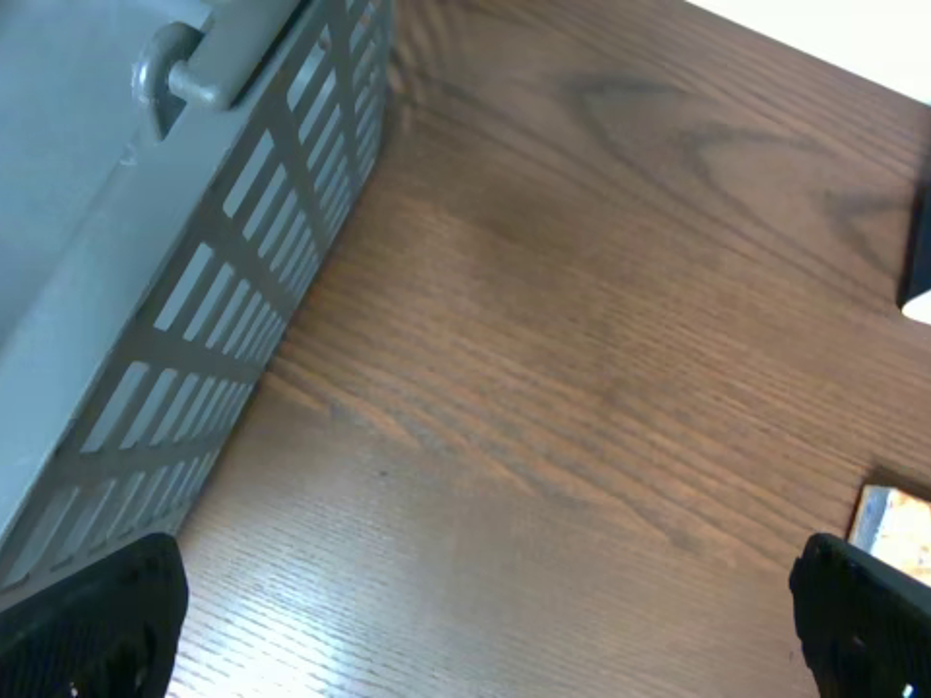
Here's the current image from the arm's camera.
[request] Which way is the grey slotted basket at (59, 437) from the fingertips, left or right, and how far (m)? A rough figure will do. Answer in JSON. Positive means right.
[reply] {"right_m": -0.09}
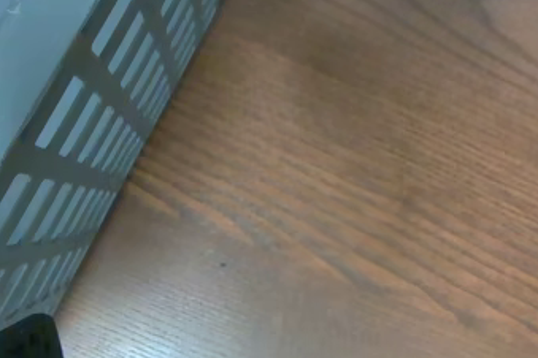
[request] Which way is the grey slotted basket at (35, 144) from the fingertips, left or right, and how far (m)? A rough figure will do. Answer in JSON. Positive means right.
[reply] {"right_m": -0.08}
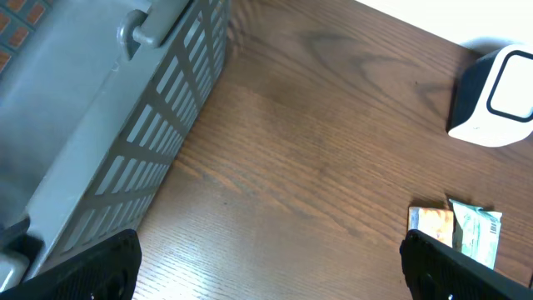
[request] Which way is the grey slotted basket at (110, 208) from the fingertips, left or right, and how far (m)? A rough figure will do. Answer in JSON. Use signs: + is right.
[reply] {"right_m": -0.11}
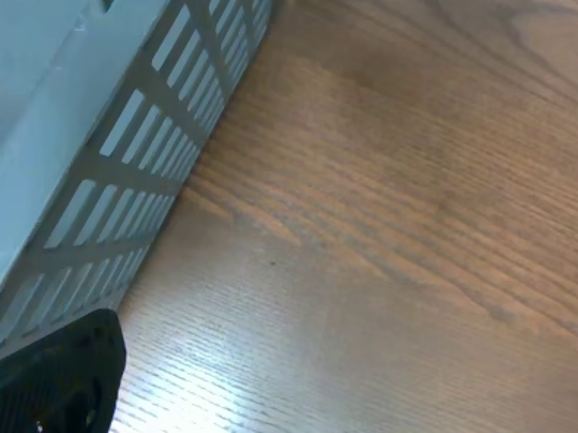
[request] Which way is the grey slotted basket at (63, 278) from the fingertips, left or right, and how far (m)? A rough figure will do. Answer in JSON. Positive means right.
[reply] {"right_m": -0.11}
